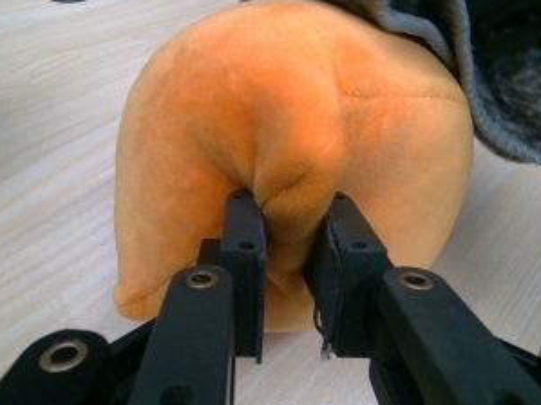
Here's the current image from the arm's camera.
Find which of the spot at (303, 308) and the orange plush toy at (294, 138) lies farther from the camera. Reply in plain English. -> That would be the spot at (303, 308).
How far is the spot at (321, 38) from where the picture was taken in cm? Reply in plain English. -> Roughly 9.0 centimetres.
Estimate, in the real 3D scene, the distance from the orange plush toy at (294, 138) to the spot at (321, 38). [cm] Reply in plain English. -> About 2.7 centimetres, straight-line.
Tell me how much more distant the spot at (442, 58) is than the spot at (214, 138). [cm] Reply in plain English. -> by 3.9 centimetres
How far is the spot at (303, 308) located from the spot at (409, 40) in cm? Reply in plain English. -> Somewhere around 8.4 centimetres.
